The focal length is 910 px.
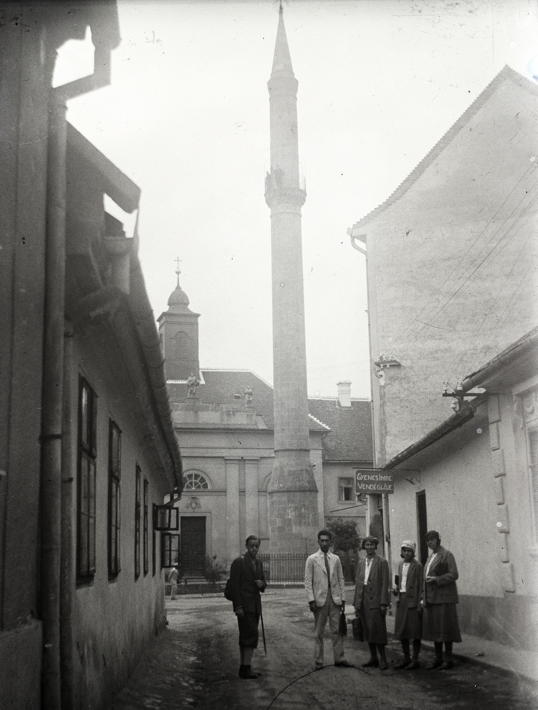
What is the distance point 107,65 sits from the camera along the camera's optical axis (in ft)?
21.6

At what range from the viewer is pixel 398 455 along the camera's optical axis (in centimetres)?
1819

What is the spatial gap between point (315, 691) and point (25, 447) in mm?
4956

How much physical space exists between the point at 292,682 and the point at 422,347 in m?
14.4

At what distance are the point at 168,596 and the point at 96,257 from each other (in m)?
30.8

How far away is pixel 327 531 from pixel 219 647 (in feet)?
14.2

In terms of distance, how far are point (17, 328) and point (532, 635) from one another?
8.06m

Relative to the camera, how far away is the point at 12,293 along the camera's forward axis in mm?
5711

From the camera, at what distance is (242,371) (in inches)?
2285

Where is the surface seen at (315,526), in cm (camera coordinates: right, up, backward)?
(220, -818, -4334)

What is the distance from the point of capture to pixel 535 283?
2139cm

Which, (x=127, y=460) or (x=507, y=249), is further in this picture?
(x=507, y=249)

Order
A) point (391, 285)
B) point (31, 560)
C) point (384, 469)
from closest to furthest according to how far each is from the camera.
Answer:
point (31, 560) < point (384, 469) < point (391, 285)

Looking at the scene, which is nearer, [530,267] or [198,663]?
[198,663]

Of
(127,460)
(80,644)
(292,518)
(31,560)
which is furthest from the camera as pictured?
(292,518)

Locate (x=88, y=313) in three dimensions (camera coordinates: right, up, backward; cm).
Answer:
(-128, 30, -647)

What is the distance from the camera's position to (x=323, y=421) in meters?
55.0

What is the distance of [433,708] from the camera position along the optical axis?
26.1ft

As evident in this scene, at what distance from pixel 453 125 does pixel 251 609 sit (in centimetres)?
1611

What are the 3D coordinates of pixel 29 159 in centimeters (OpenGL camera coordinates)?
(-156, 127, -591)

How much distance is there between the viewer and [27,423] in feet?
18.5

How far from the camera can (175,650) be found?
14.5 metres

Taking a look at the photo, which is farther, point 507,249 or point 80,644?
point 507,249
